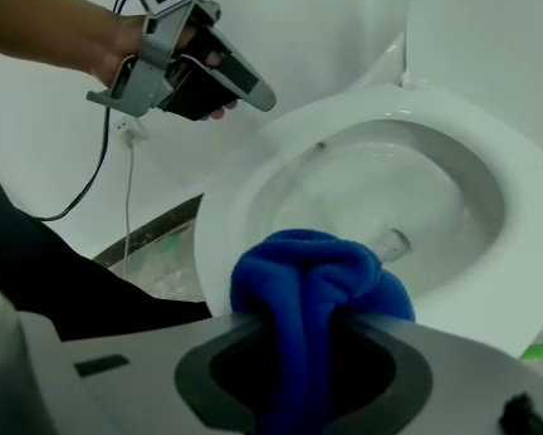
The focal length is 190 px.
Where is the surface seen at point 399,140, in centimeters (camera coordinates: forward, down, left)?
(26.3, -13.4, -21.4)

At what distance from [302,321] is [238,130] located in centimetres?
64.1

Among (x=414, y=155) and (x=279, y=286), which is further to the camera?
(x=414, y=155)

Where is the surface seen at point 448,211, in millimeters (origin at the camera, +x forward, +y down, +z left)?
(231, -8, -288)

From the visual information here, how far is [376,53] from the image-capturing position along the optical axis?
52.0 cm

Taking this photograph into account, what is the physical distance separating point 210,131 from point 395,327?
2.144ft

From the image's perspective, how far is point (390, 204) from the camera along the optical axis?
1.065 feet

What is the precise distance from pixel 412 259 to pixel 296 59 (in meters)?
0.682

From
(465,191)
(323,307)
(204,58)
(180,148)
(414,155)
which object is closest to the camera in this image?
(323,307)

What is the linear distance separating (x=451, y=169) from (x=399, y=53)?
23.8 centimetres

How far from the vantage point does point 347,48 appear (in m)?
0.525

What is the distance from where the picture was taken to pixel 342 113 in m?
0.237

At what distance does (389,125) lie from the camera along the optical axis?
0.244m

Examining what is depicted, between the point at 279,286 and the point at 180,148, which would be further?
the point at 180,148

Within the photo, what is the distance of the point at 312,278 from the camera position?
9.5cm

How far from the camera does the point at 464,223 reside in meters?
0.198

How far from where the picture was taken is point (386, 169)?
0.298 m

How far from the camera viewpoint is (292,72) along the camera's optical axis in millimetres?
545

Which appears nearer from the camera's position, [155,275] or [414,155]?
[414,155]

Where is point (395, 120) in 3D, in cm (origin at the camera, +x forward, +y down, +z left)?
(22.2, -14.6, -17.8)

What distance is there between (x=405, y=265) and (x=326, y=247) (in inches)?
12.75

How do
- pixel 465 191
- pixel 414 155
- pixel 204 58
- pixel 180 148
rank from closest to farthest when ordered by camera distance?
pixel 204 58 → pixel 465 191 → pixel 414 155 → pixel 180 148

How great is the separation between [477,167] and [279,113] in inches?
24.31
